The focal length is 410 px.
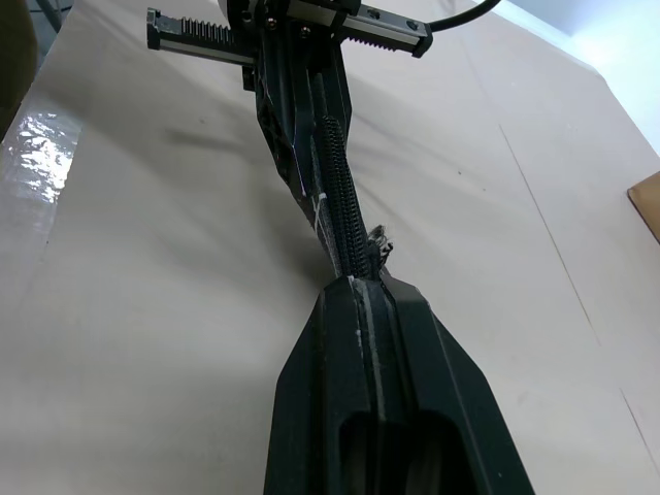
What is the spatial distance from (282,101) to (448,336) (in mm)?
120

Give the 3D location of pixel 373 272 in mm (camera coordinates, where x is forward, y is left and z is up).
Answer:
(101, -12, -7)

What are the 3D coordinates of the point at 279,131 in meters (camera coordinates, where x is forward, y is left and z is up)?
(0.156, 0.017, 0.044)

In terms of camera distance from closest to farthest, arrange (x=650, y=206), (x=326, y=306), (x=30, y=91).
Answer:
1. (x=326, y=306)
2. (x=30, y=91)
3. (x=650, y=206)

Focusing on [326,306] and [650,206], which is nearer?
[326,306]

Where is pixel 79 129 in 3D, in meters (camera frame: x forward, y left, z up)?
(0.229, 0.140, 0.067)

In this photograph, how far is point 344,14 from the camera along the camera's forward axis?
17.0 cm

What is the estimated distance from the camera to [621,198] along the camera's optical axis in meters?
0.501

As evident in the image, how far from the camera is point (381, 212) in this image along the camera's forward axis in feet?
0.892

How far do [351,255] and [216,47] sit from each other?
0.423ft

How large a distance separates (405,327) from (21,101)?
0.886ft

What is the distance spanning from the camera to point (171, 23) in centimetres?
17.2

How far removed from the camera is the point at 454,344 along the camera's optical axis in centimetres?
6.9

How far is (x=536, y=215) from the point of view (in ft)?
1.222

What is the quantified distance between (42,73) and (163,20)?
0.124 m

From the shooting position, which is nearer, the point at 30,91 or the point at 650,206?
the point at 30,91

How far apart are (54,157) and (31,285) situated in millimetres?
76

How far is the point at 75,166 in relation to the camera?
0.711ft

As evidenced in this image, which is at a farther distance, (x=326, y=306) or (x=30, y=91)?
(x=30, y=91)

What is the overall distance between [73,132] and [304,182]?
16.6 centimetres

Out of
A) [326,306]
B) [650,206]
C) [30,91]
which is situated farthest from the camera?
[650,206]

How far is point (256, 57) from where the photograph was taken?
0.589 feet

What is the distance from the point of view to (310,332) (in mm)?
71
